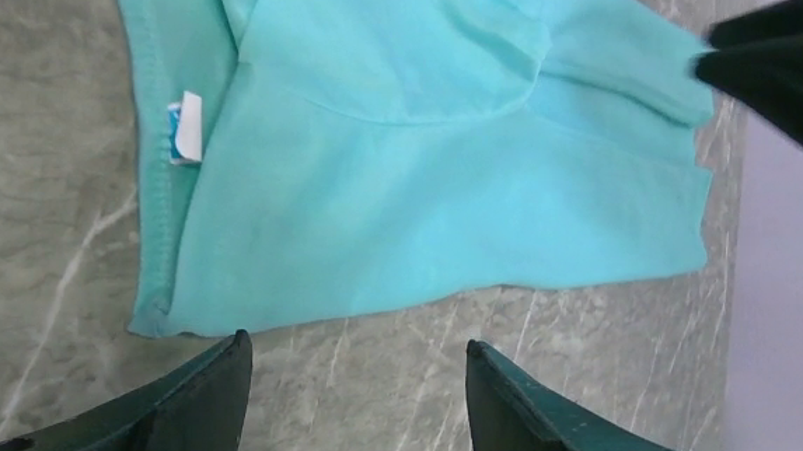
* **the teal fabric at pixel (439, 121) left/right of gripper:** Right
* **the teal fabric depth value:** 12.1 inches
